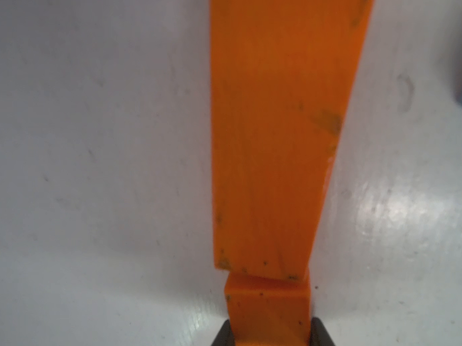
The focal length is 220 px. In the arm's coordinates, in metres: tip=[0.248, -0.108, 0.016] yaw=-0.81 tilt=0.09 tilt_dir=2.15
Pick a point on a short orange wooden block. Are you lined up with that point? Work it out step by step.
Short orange wooden block: at (267, 333)
Spot straight below the gripper: (261, 324)
Gap right in the image ≈ 0.004 m
Gap up in the image ≈ 0.013 m, after correcting for the viewing angle (in raw pixels, the point is below the landing spot)
Image right, in the arm's axes = (cos(yaw), sin(yaw)) = (cos(-0.81), sin(-0.81)) = (0.689, -0.724)
Image up, in the arm's axes = (-sin(yaw), cos(yaw)) = (0.724, 0.689)
Move = gap right · image right + gap up · image up = 0.004 · (0.689, -0.724) + 0.013 · (0.724, 0.689) = (0.012, 0.006) m
New position = tip + move = (0.248, -0.108) + (0.012, 0.006) = (0.260, -0.102) m
Length of the move = √(0.012² + 0.006²) = 0.013 m
Lined up (within 0.02 m)? 0.013 < 0.02, so yes
